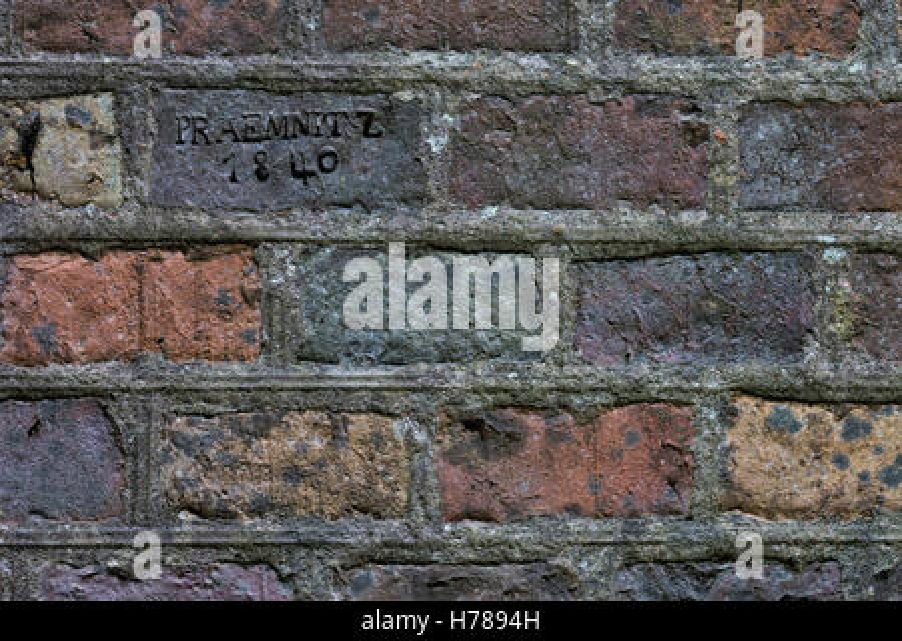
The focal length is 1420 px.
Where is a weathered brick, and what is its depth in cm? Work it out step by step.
Location: (387, 345)
Edges: (267, 287), (552, 345)
Size in pixels = √((552 − 267)² + (345 − 287)²) = 291 px
True size ≈ 14.1 cm
Distance from the camera = focal length × true size ÷ size in pixels = 1420 × 14.1 ÷ 291 = 68.8 cm
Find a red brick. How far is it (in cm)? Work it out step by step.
Location: (580, 153)
Edges: (452, 153), (704, 153)
Size in pixels = 704 − 452 = 252 px
True size ≈ 12.2 cm
Distance from the camera = focal length × true size ÷ size in pixels = 1420 × 12.2 ÷ 252 = 68.7 cm
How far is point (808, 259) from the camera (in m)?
0.69
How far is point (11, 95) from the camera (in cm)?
68.0
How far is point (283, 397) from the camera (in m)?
0.69
